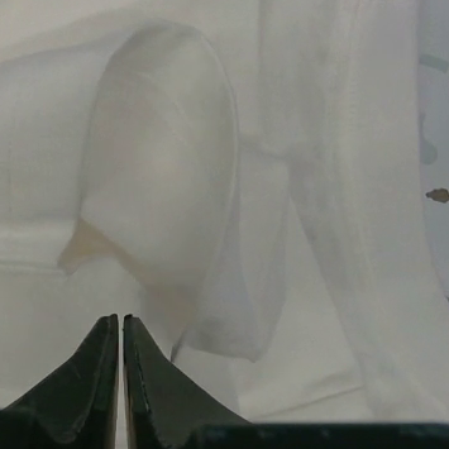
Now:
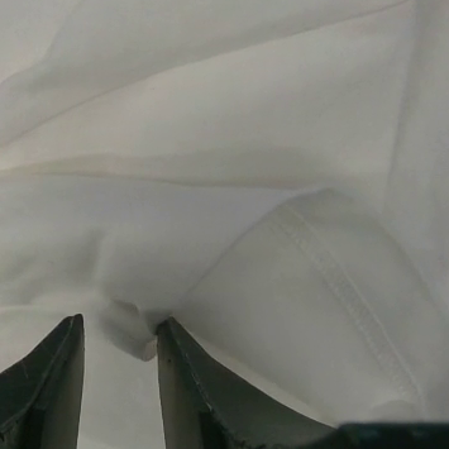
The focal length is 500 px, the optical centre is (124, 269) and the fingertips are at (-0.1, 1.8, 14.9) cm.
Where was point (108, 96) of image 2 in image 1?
out of view
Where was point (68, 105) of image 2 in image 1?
out of view
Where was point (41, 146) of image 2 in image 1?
out of view
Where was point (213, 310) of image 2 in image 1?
[106, 230]
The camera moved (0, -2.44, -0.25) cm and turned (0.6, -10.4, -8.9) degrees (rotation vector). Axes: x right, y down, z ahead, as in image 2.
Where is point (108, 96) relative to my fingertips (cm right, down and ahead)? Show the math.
In image 1: out of view, so can't triangulate
Depth by eye ≈ 14.9 cm
Right of the camera = (x - centre x) * depth / focal length = (108 - 124) * 14.9 / 500 = -0.5 cm
Down from the camera = (y - centre y) * depth / focal length = (96 - 269) * 14.9 / 500 = -5.2 cm
Offset = (right, down, depth) - fingertips = (-0.5, -5.2, 14.9) - (-0.1, 1.8, 14.9) = (-0.4, -7.0, 0.0) cm
Is that point where the fingertips would close? no
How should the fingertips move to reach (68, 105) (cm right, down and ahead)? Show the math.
In image 1: out of view, so can't triangulate
Depth by eye ≈ 15.0 cm
Right of the camera = (x - centre x) * depth / focal length = (68 - 124) * 15.0 / 500 = -1.7 cm
Down from the camera = (y - centre y) * depth / focal length = (105 - 269) * 15.0 / 500 = -4.9 cm
Offset = (right, down, depth) - fingertips = (-1.7, -4.9, 15.0) - (-0.1, 1.8, 14.9) = (-1.6, -6.7, 0.1) cm
Is that point where the fingertips would close? no
